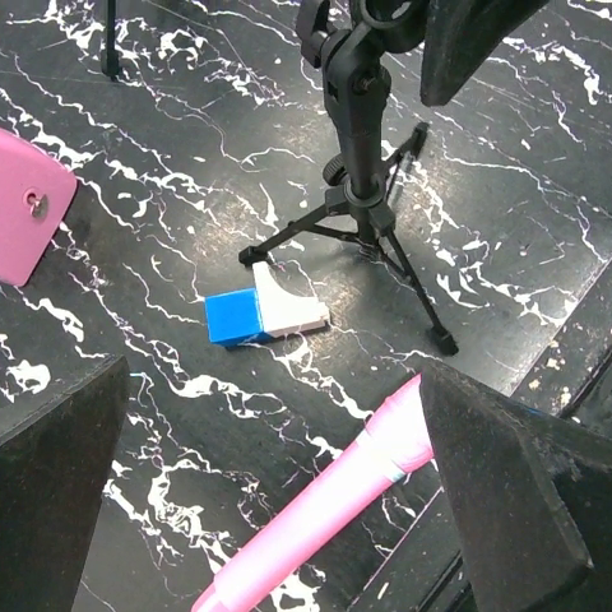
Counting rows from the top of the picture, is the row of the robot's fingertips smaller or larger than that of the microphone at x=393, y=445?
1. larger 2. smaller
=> 2
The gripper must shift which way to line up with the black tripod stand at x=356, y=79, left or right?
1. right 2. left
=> 1
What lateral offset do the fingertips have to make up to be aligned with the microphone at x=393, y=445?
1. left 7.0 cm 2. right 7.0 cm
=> 2
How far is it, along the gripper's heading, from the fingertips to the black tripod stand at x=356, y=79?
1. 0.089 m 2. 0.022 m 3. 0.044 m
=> 1
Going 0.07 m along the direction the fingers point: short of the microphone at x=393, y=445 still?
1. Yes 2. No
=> 2
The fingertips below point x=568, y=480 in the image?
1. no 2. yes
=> 1
